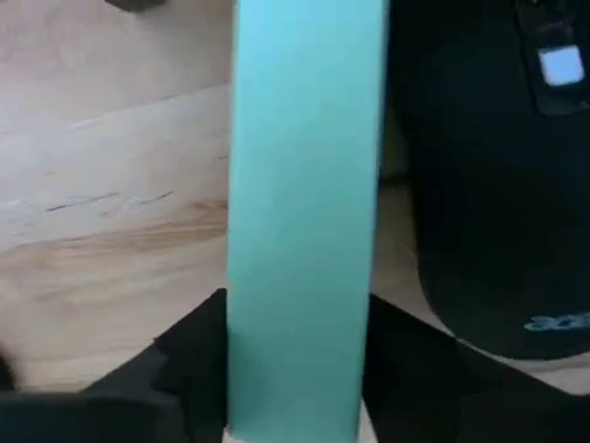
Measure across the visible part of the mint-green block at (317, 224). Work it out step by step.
Real size ≈ 2.9 cm
Edge pixels: (230, 221), (373, 227)
Size in the image = √((373 − 230)² + (227 − 221)²) = 143 px
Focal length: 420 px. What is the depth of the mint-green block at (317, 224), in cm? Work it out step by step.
Depth = focal length × real size ÷ size in the image = 420 × 2.9 ÷ 143 = 8.5 cm
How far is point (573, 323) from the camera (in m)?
0.103
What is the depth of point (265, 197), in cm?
8.5
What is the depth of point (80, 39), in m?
0.122
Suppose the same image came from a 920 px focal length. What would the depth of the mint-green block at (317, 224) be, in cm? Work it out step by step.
Depth = focal length × real size ÷ size in the image = 920 × 2.9 ÷ 143 = 18.7 cm
